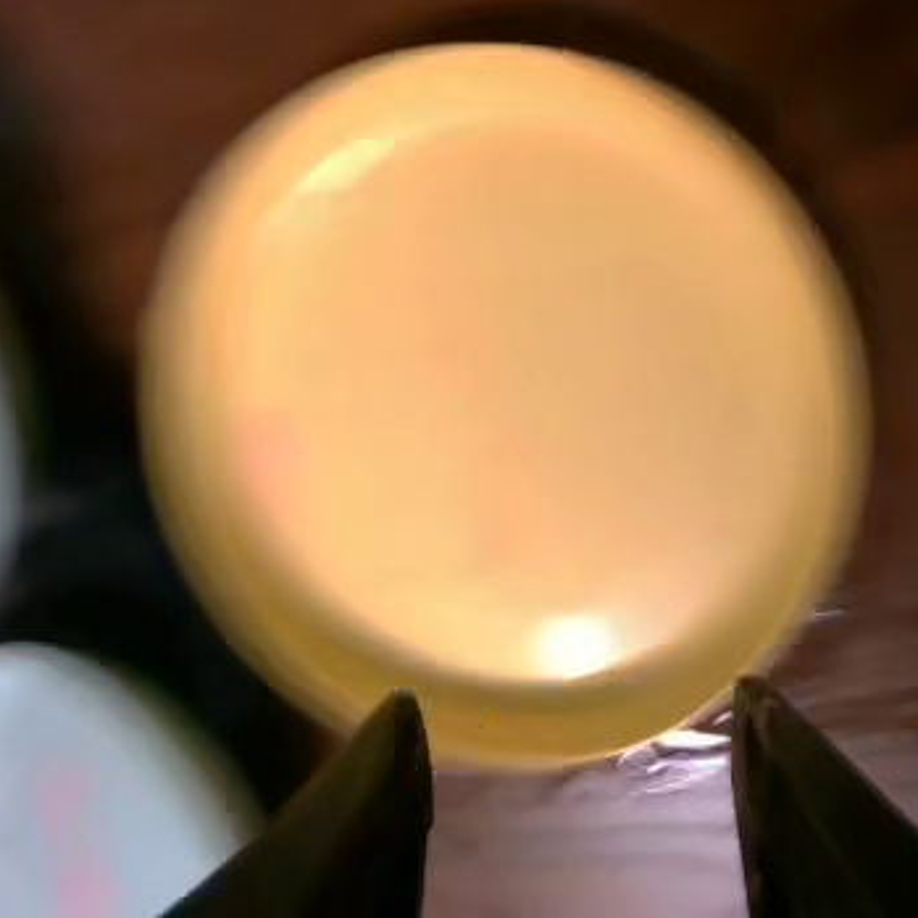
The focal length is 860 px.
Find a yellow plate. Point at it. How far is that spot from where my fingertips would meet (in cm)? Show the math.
Where the fingertips would meet: at (553, 754), depth ≈ 9.5 cm
Yellow plate: at (506, 377), depth ≈ 22.8 cm
Ahead = object depth - fingertip depth = 22.8 - 9.5 = 13.3 cm
Right of the fingertips ≈ -1.3 cm
Down from the fingertips ≈ -5.2 cm
Straight-line distance = sqrt(ahead^2 + right^2 + down^2) = sqrt(13.3^2 + (-1.3)^2 + (-5.2)^2) = 14.3 cm
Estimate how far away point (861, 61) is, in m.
0.196
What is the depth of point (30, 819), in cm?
31.0
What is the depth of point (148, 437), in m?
0.268
